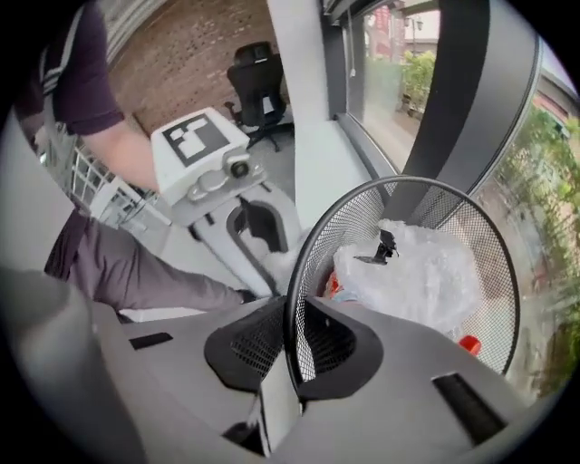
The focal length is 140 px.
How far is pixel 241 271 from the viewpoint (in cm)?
10.6

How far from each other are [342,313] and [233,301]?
0.613 m

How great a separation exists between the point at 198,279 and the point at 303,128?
900 millimetres

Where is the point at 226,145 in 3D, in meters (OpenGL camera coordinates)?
(-0.062, 0.078, -0.108)

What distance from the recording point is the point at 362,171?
45.2 centimetres

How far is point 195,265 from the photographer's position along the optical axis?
90.5 cm

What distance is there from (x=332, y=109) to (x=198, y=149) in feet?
2.919

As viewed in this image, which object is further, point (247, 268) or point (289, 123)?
point (289, 123)

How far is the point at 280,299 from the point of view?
101 millimetres

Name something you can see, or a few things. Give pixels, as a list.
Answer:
- office chair [258,69]

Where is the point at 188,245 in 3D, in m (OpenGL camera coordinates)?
(-0.892, -0.126, -1.000)

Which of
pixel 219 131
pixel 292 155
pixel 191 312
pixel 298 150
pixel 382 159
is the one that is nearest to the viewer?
pixel 219 131

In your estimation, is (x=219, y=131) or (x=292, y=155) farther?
(x=292, y=155)

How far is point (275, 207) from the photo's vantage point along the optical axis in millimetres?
136

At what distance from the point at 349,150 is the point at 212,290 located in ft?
2.561

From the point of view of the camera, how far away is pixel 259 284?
106 mm

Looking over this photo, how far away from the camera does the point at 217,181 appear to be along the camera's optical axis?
0.111m

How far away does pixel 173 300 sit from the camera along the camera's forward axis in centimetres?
27.9
